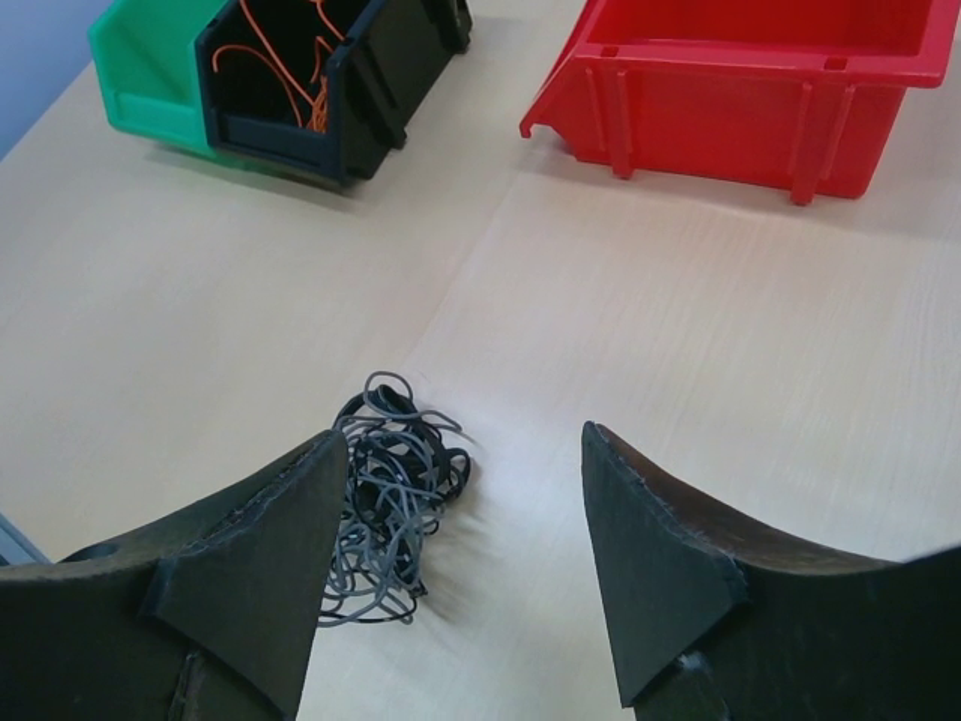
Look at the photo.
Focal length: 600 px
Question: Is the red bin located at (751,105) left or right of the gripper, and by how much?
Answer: 0.120 meters to the right.

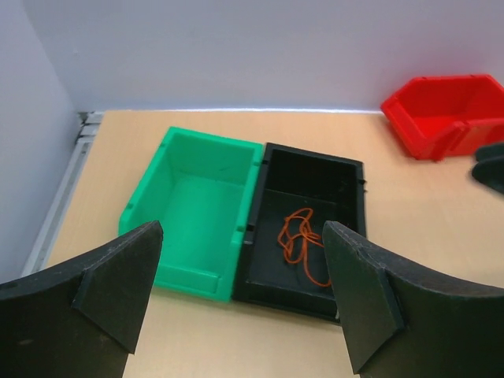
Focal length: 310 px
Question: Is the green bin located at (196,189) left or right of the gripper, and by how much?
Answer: 0.071 meters to the left.

